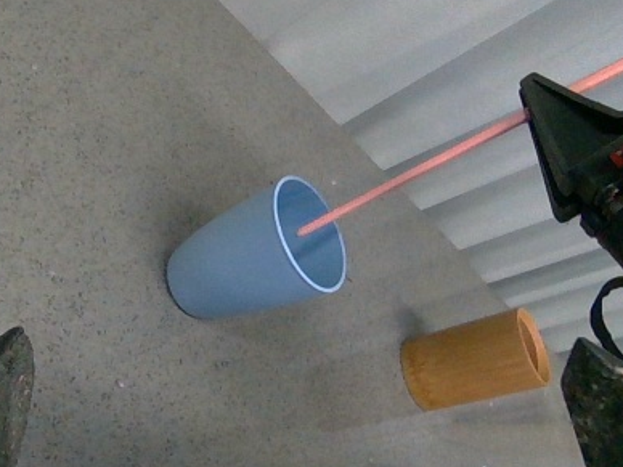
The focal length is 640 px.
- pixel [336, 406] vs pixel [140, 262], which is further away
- That's pixel [336, 406].
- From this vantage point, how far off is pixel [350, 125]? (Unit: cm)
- It's 79.4 cm away.
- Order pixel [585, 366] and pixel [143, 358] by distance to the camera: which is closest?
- pixel [585, 366]
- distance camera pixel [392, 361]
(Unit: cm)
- Maybe 66.9 cm.
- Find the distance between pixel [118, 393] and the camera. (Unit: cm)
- I'd estimate 35.5 cm.
